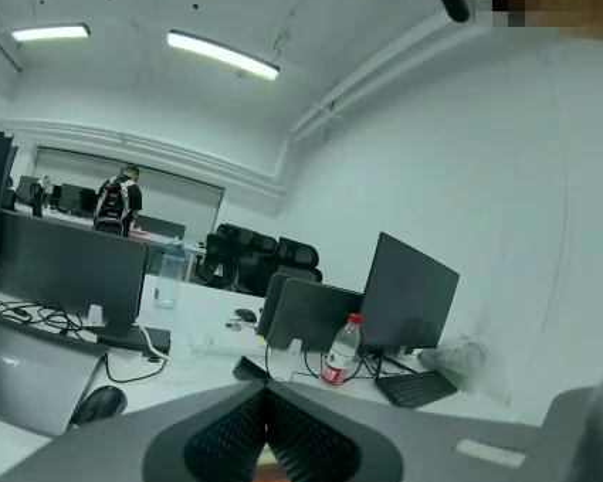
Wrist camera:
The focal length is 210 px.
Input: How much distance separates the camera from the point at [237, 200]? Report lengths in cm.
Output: 354.4cm
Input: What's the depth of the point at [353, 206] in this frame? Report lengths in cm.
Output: 218.4cm
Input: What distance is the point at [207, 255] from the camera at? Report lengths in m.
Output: 2.603m
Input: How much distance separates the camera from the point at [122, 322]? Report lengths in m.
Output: 0.424m
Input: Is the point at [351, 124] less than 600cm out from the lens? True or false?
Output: True
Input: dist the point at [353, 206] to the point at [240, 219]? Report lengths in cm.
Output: 209.7cm
